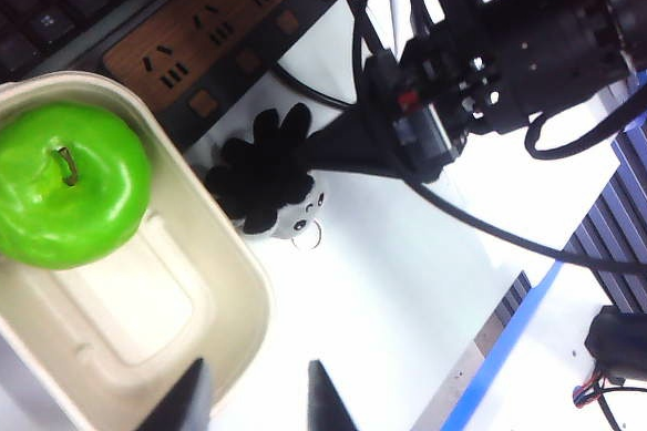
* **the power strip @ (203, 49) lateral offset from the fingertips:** left: 5.6 centimetres
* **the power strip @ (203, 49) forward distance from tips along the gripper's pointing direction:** 23.5 centimetres
